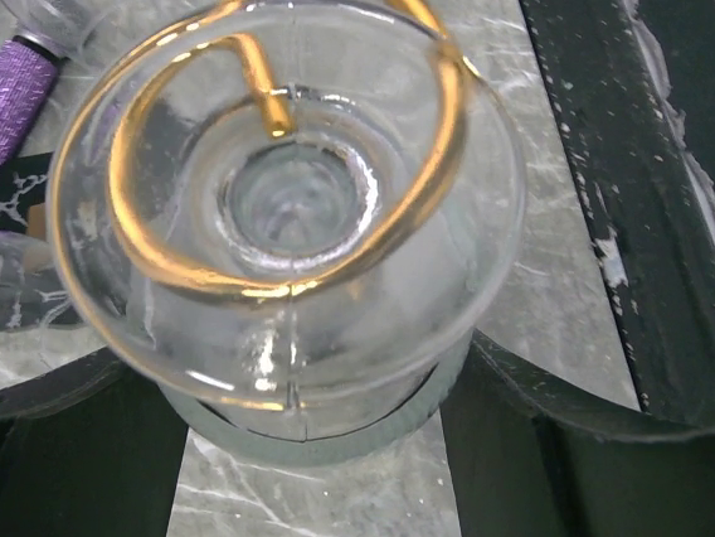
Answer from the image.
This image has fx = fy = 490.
Which is further off, the spot at pixel (174, 87) or the spot at pixel (671, 93)? Answer in a sentence.
Of the pair the spot at pixel (174, 87) and the spot at pixel (671, 93), the one farther out is the spot at pixel (671, 93).
I want to know how far the spot at pixel (564, 48) is from the spot at pixel (174, 87). Answer in a sentence.
The 3D distance between the spot at pixel (564, 48) and the spot at pixel (174, 87) comes to 33.7 cm.
The spot at pixel (564, 48) and the spot at pixel (306, 116): which is further from the camera? Answer in a sentence.
Out of the spot at pixel (564, 48) and the spot at pixel (306, 116), the one further from the camera is the spot at pixel (564, 48).
What's the depth of the spot at pixel (584, 163) in this frame? Use a full sentence.
The camera's distance to the spot at pixel (584, 163) comes out to 32.2 cm.
What's the camera's distance to the spot at pixel (560, 314)? Answer in a sentence.
The spot at pixel (560, 314) appears at a camera distance of 30.2 cm.
Camera-to-spot at pixel (616, 100) range? Answer in a sentence.
Seen from the camera, the spot at pixel (616, 100) lies at a depth of 32.9 cm.
